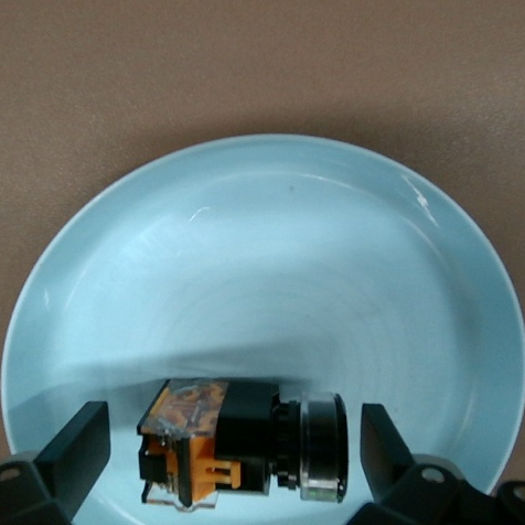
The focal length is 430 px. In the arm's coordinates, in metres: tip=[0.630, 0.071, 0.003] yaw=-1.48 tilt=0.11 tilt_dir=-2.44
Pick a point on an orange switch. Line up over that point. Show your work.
Orange switch: pixel (237, 442)
Spot straight below the gripper: (234, 426)
Error right in the picture ≈ 0.001 m
Error up in the picture ≈ 0.012 m (measured in the arm's xy plane; from this camera angle, the point appears below the landing spot)
Picture right, in the arm's axes = (cos(yaw), sin(yaw)) = (cos(-1.48), sin(-1.48)) = (0.091, -0.996)
Picture up, in the arm's axes = (-sin(yaw), cos(yaw)) = (0.996, 0.091)
Move = error right · picture right + error up · picture up = 0.001 · (0.091, -0.996) + 0.012 · (0.996, 0.091) = (0.012, 0.000) m
Target = tip + move = (0.630, 0.071) + (0.012, 0.000) = (0.642, 0.071) m
Distance to move = √(0.012² + 0.000²) = 0.012 m
Lined up before the move (within 0.02 m)? 0.012 < 0.02, so yes
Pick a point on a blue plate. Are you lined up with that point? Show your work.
Blue plate: pixel (269, 249)
Spot straight below the gripper: (234, 426)
Error right in the picture ≈ 0.014 m
Error up in the picture ≈ 0.068 m
Picture right, in the arm's axes = (cos(yaw), sin(yaw)) = (cos(-1.48), sin(-1.48)) = (0.091, -0.996)
Picture up, in the arm's axes = (-sin(yaw), cos(yaw)) = (0.996, 0.091)
Move = error right · picture right + error up · picture up = 0.014 · (0.091, -0.996) + 0.068 · (0.996, 0.091) = (0.069, -0.008) m
Target = tip + move = (0.630, 0.071) + (0.069, -0.008) = (0.699, 0.063) m
Distance to move = √(0.069² + (-0.008)²) = 0.069 m
Lined up (within 0.02 m)? 0.069 ≥ 0.02, so no
